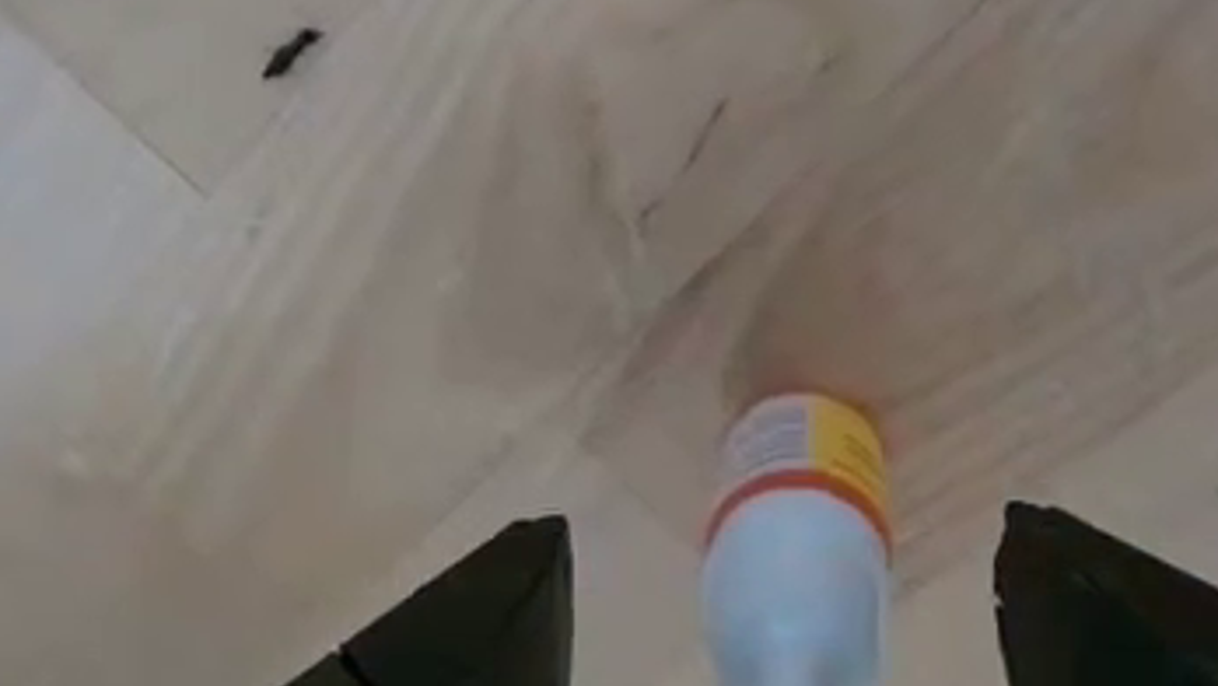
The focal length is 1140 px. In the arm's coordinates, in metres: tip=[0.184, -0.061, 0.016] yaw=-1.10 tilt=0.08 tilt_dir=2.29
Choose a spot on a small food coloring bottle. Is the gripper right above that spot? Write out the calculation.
Small food coloring bottle: pixel (799, 540)
Where the gripper would land: (775, 538)
Error right in the image ≈ 0.002 m
Error up in the image ≈ 0.000 m
Image right, in the arm's axes = (cos(yaw), sin(yaw)) = (cos(-1.10), sin(-1.10)) = (0.454, -0.891)
Image up, in the arm's axes = (-sin(yaw), cos(yaw)) = (0.891, 0.454)
Move = error right · image right + error up · image up = 0.002 · (0.454, -0.891) + 0.000 · (0.891, 0.454) = (0.001, -0.002) m
New position = tip + move = (0.184, -0.061) + (0.001, -0.002) = (0.185, -0.063) m
Distance to move = √(0.001² + (-0.002)²) = 0.002 m
Lined up (within 0.02 m)? 0.002 < 0.02, so yes
